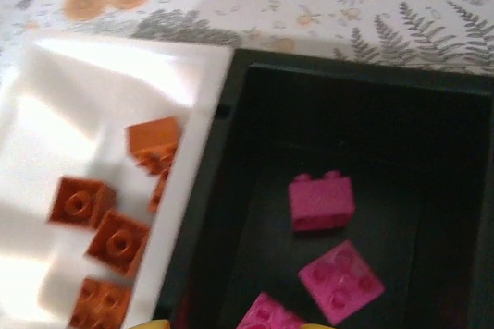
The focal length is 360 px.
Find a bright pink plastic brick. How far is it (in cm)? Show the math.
Pixel: (339, 280)
Opposite edges: (323, 255), (359, 308)
Span in pixels = √((359 − 323)² + (308 − 255)²) = 64 px
True span ≈ 3.1 cm
Distance from the camera = focal length × true span / span in pixels = 360 × 3.1 / 64 = 17.4 cm
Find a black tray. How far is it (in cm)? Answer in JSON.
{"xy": [422, 140], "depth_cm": 18.3}
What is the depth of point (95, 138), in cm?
25.7
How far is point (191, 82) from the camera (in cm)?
19.3
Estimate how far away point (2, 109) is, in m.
0.187
